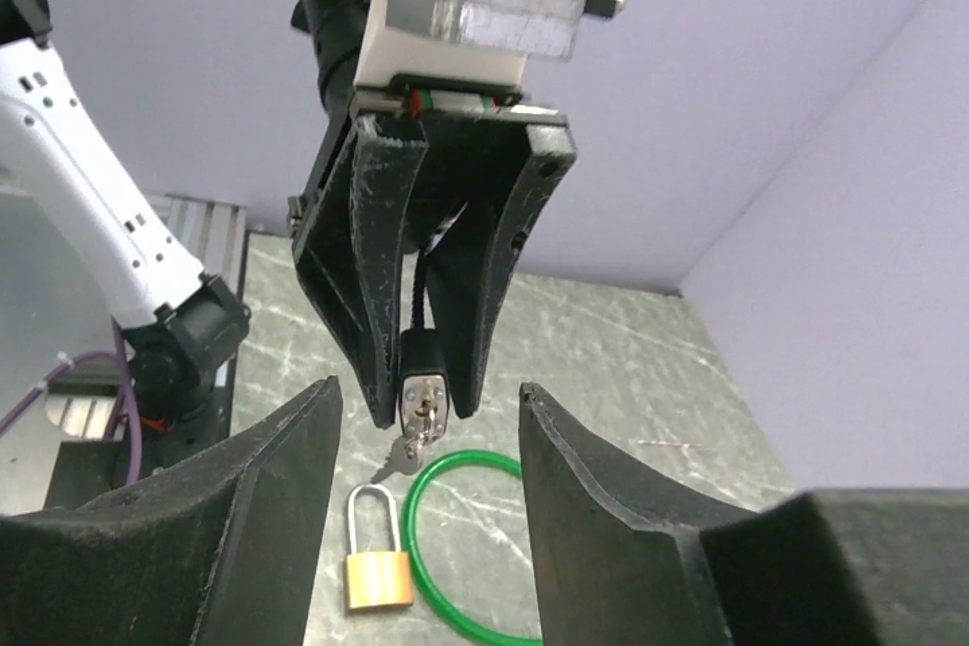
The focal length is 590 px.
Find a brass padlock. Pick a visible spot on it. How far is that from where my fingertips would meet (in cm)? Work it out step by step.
Where the fingertips would meet: pixel (426, 393), depth ≈ 14.9 cm
Brass padlock: pixel (377, 571), depth ≈ 49.9 cm
Ahead = object depth − fingertip depth = 49.9 − 14.9 = 35.0 cm
Right of the fingertips ≈ -5.6 cm
Down from the fingertips ≈ 19.6 cm
Straight-line distance = √(ahead² + right² + down²) = √(35.0² + (-5.6)² + 19.6²) = 40.5 cm
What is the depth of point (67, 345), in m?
0.555
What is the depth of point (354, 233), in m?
0.198
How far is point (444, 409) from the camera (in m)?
0.220
